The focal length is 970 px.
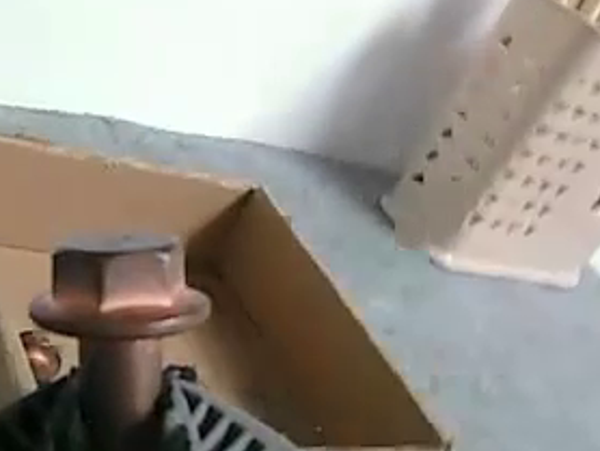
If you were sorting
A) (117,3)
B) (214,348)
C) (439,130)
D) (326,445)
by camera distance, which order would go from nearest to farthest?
(326,445) < (214,348) < (117,3) < (439,130)

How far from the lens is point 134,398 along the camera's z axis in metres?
0.111

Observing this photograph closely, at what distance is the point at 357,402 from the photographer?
0.364 meters

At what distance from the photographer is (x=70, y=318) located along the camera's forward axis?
106 mm

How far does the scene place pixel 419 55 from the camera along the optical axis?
628 mm

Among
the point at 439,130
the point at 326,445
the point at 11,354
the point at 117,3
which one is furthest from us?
the point at 439,130

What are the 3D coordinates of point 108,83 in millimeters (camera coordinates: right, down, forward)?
(-103, -78, 522)

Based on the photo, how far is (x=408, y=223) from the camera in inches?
23.63

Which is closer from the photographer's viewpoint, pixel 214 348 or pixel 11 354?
pixel 11 354

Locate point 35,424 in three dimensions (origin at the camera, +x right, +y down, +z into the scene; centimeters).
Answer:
(-3.1, 2.4, 11.2)

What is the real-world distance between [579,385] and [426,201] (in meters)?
0.132

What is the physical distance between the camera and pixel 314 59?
0.587 m

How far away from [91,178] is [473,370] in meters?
0.225

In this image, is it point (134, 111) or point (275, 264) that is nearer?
point (275, 264)

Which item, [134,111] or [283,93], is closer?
[134,111]

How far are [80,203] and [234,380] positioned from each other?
95 millimetres

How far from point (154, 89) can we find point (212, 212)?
0.141 meters

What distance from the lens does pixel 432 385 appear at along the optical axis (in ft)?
1.539

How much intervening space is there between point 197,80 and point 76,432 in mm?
453

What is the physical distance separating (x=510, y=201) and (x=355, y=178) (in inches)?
4.42

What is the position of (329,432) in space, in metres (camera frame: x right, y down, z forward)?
(0.011, 0.079, 0.373)

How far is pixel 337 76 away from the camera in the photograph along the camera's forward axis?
23.80 inches

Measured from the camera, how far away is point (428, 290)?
55.6 cm
